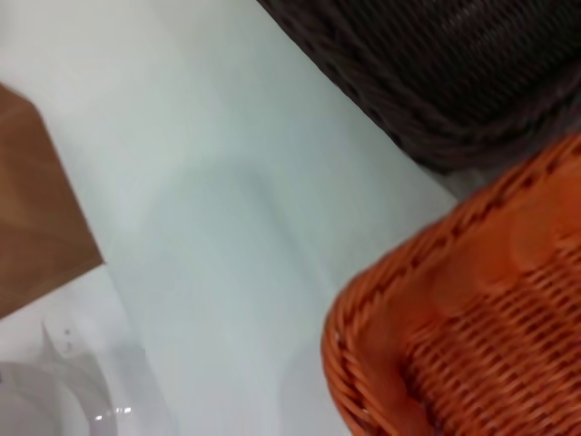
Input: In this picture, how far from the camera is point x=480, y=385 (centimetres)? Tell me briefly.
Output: Around 27.8cm.
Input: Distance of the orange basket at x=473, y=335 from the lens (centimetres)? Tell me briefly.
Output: It's 28.5cm away.
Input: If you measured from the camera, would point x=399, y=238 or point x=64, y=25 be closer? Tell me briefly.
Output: It looks like point x=399, y=238 is nearer.
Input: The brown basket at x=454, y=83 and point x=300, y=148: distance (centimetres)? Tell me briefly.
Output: Roughly 9.9cm in a straight line.
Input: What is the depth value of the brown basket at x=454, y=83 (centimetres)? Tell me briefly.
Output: 32.9cm, roughly.
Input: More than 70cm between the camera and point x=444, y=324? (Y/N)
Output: N
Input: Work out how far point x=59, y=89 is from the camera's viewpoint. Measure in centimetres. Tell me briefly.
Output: About 35.9cm.
